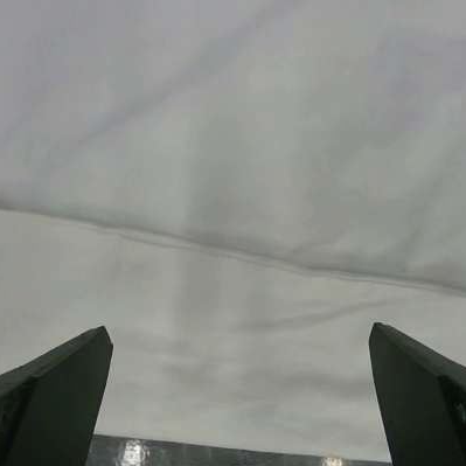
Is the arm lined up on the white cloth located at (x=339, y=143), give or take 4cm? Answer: no
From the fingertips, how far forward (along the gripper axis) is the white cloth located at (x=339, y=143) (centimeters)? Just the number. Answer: 14.3
